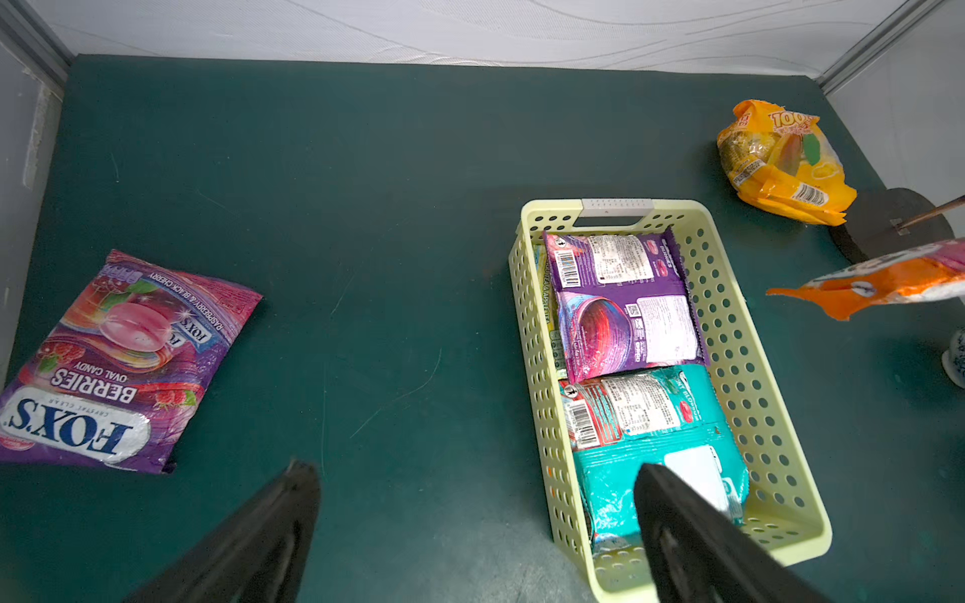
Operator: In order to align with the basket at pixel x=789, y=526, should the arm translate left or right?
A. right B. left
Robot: A.
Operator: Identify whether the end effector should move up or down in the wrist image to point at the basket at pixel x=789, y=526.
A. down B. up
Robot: A.
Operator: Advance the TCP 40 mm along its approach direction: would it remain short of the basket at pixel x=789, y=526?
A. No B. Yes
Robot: B.
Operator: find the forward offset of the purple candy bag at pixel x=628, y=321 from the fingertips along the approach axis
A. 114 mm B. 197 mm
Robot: B.
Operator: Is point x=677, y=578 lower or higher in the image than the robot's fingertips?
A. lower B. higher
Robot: A.
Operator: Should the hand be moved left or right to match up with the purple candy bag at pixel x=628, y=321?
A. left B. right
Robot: B.
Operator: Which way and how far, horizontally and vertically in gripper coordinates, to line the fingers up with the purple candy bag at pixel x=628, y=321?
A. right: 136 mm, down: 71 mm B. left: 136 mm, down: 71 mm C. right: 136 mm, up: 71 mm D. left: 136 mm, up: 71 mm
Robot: A.
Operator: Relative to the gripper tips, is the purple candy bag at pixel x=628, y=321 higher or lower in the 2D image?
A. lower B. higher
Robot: B.
